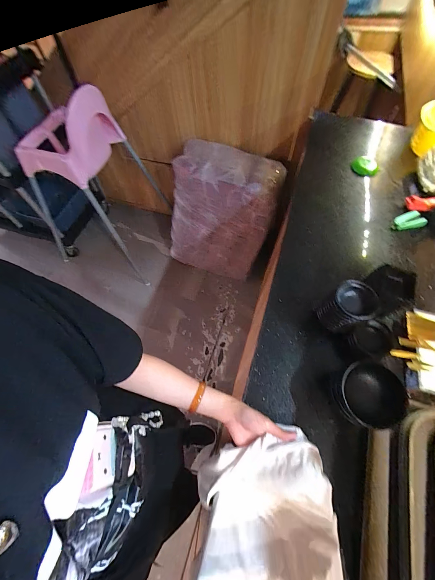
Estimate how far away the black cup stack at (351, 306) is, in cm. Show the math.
Opposite edges: (327, 331), (372, 288)
True span ≈ 13.2 cm
Span in pixels = √((372 - 327)² + (331 - 288)²) = 62 px
Focal length ≈ 250 px
Depth = focal length · true span / span in pixels = 250 · 13.2 / 62 = 53.2 cm
